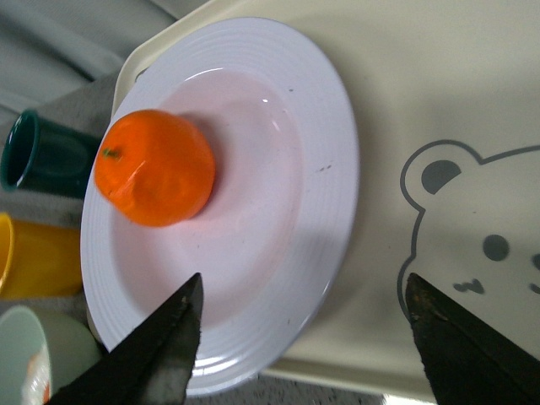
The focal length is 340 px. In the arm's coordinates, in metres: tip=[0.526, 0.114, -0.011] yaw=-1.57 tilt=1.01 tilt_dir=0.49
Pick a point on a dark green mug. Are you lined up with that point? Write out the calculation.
Dark green mug: pixel (47, 156)
Where the gripper would land, going straight down: (374, 295)
Offset right in the image ≈ -0.238 m
Offset up in the image ≈ 0.110 m
Image right, in the arm's axes = (cos(yaw), sin(yaw)) = (cos(-1.57), sin(-1.57)) = (0.001, -1.000)
Image up, in the arm's axes = (-sin(yaw), cos(yaw)) = (1.000, 0.001)
Move = offset right · image right + offset up · image up = -0.238 · (0.001, -1.000) + 0.110 · (1.000, 0.001) = (0.110, 0.238) m
New position = tip + move = (0.526, 0.114) + (0.110, 0.238) = (0.636, 0.352) m
Distance to move = √(0.110² + 0.238²) = 0.262 m
Lined up (within 0.02 m)? 0.262 ≥ 0.02, so no
